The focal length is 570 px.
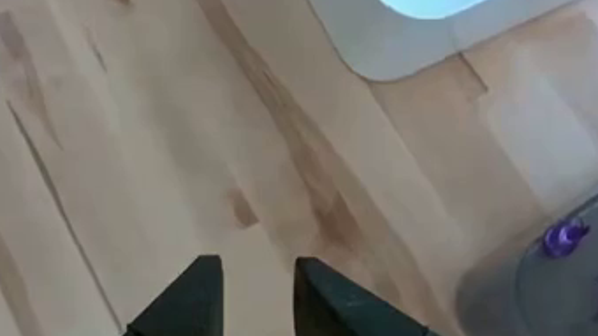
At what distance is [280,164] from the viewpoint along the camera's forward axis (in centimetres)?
30.1

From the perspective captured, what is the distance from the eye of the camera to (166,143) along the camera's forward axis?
0.297m

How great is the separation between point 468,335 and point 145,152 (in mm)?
185

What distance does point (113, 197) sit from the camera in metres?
0.285

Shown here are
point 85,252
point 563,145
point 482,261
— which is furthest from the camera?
point 563,145

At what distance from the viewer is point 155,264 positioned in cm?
27.8

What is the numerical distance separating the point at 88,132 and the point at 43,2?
84mm

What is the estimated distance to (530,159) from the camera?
12.57 inches

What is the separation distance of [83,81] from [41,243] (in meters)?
0.090

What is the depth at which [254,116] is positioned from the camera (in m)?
0.307

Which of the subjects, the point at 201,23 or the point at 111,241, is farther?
the point at 201,23

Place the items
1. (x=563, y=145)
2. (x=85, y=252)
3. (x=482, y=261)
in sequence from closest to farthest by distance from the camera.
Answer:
(x=85, y=252)
(x=482, y=261)
(x=563, y=145)

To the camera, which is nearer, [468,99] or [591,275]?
[591,275]

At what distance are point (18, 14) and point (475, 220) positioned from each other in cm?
27.2

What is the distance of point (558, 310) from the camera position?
294mm

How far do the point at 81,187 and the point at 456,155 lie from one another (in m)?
0.197

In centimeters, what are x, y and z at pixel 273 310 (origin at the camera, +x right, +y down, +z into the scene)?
(-1.3, 7.0, 28.0)

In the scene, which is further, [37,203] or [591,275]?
[591,275]

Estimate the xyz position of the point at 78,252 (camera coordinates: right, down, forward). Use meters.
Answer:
(-0.112, 0.042, 0.275)

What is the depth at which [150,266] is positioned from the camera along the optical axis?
278 mm

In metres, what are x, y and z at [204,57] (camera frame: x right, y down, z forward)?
(-0.053, -0.061, 0.313)

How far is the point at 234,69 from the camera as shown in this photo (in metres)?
0.313

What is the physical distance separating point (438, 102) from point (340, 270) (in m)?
0.106
